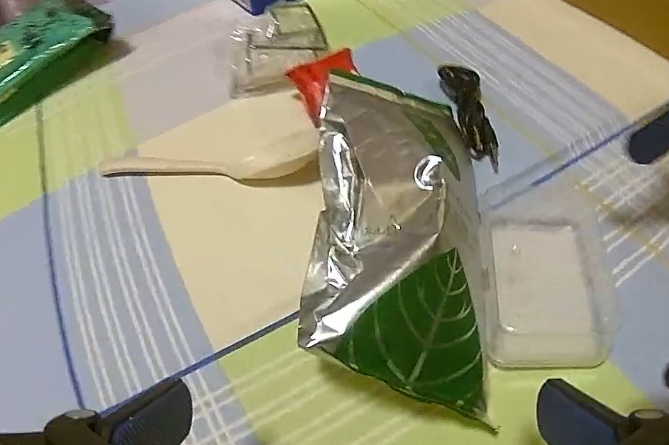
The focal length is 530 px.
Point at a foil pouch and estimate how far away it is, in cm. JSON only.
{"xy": [391, 283], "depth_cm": 20.0}
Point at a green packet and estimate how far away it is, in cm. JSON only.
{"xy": [49, 43], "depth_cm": 35.4}
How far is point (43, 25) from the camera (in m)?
0.359
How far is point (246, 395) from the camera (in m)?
0.224
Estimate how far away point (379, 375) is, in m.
0.193
